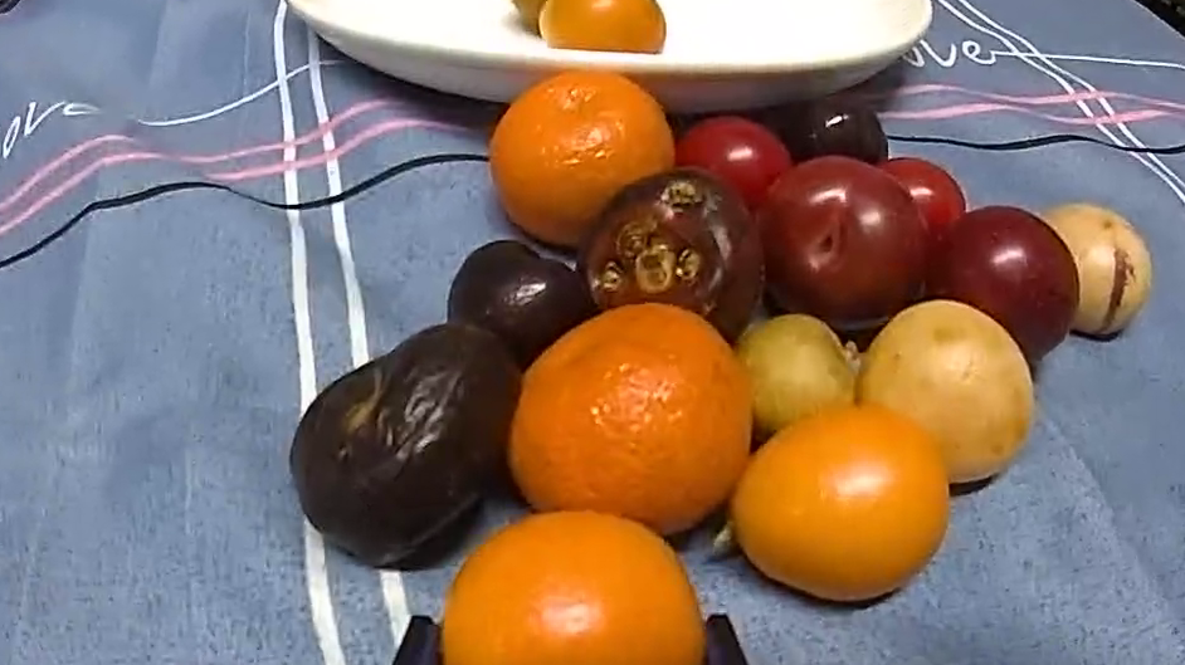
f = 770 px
Input: Fingers open to 20 millimetres. Is the dark fruit at (401,448) too wide for them? Return JSON.
Output: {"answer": true}
Input: To get to the orange at (569,629), what vertical direction in the photo does the white plate at (779,5) need to move in? Return JSON.
Output: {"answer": "down"}
Input: If the dark fruit at (401,448) stays put, which way does the white plate at (779,5) go to reach it, right or left? Return JSON.
Output: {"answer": "left"}
Input: camera frame: the location of the orange at (569,629) relative to the dark fruit at (401,448), as left/right, up/down, forward/back distances? I need it in millimeters. Use signs: + is right and up and forward. Return JSON.
Output: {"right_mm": 27, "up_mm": -23, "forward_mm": -25}
